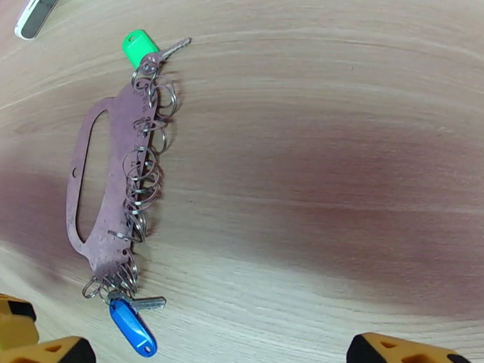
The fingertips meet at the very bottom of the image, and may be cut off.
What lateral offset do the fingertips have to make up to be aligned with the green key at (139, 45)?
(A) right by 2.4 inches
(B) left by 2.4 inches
B

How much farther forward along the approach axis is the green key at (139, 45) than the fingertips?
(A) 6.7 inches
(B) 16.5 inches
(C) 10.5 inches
A

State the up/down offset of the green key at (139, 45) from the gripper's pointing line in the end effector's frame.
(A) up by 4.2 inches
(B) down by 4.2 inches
A

